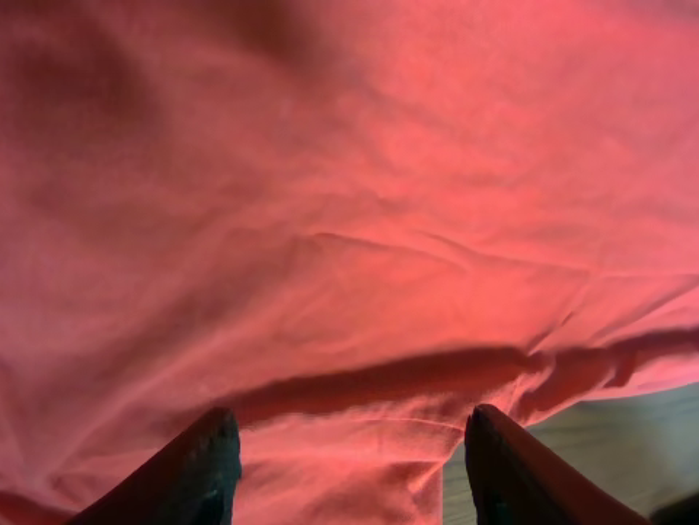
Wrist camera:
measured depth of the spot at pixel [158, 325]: 164 mm
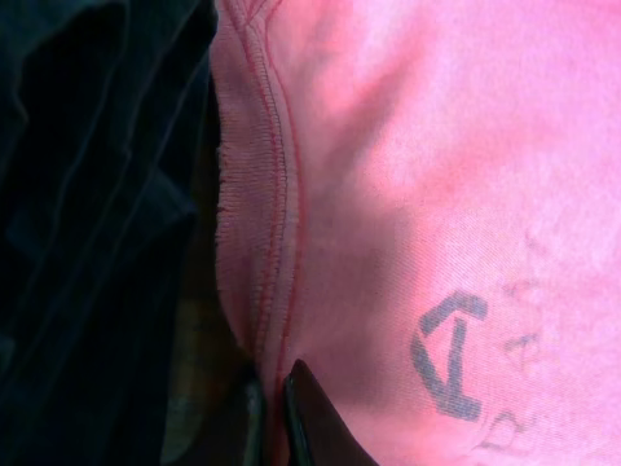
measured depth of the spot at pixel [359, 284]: 135 mm
